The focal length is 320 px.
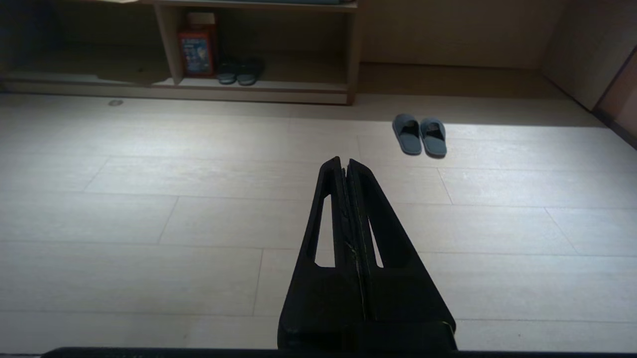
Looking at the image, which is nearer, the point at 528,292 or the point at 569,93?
the point at 528,292

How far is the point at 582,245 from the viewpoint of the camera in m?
0.948

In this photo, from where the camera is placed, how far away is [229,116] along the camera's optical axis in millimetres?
1408

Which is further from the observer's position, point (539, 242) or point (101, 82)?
point (101, 82)

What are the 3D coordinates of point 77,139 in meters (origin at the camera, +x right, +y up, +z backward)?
(-0.941, 0.153, -1.231)

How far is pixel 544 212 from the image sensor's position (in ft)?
3.433

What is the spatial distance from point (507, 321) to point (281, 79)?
1.299 meters

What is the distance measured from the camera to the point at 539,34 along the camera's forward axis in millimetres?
1789

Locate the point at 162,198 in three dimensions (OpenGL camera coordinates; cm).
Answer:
(-50.3, -5.9, -101.8)

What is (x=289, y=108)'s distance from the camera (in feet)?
4.861

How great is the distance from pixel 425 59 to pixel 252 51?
1005 mm

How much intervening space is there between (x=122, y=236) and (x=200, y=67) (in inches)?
36.40

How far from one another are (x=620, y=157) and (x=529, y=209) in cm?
59.6

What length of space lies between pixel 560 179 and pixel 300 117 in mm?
1043

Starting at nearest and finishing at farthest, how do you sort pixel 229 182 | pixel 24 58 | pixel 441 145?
pixel 229 182, pixel 441 145, pixel 24 58

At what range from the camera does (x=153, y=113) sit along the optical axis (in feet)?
4.593

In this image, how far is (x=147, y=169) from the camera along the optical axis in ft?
3.672

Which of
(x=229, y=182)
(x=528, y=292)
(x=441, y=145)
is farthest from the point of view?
(x=441, y=145)

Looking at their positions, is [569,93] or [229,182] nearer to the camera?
[229,182]

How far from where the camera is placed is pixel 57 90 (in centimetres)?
146.3

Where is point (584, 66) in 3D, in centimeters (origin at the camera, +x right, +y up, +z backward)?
(131.1, 56.0, -158.0)

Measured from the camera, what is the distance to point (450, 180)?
3.761ft

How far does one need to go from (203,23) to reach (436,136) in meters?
1.189
